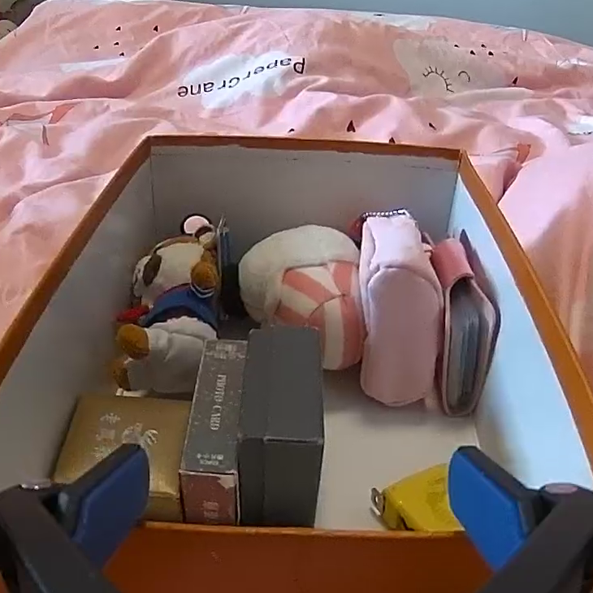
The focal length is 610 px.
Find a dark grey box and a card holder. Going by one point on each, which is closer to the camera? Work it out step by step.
Dark grey box: at (281, 417), depth ≈ 24.3 cm
Card holder: at (471, 322), depth ≈ 30.8 cm
Comparison: 24.3 < 30.8
Answer: dark grey box
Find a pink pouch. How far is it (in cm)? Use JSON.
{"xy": [399, 281], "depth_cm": 30.7}
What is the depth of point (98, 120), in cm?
63.2
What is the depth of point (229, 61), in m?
0.78
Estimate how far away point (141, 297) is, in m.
0.37
